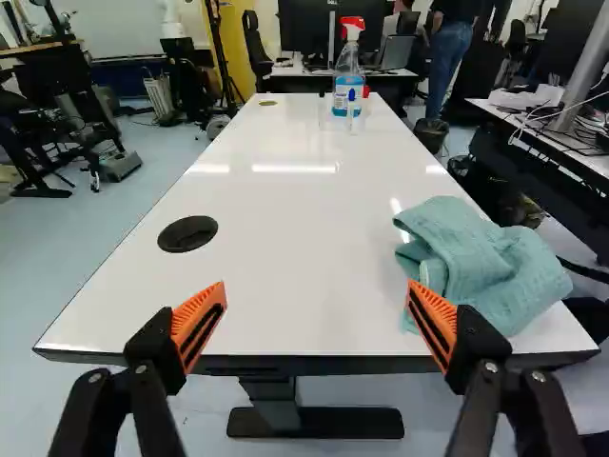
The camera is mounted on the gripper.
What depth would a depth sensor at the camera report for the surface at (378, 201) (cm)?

Somewhere near 42.9 cm.

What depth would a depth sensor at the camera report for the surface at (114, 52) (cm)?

Somewhere near 395.1 cm.

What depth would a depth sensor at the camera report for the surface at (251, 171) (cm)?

Somewhere near 52.0 cm.

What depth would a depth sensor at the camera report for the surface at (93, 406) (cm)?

Somewhere near 8.9 cm.

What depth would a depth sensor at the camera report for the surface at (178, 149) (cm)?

Somewhere near 250.2 cm.

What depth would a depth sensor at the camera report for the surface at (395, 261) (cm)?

Somewhere near 31.7 cm.

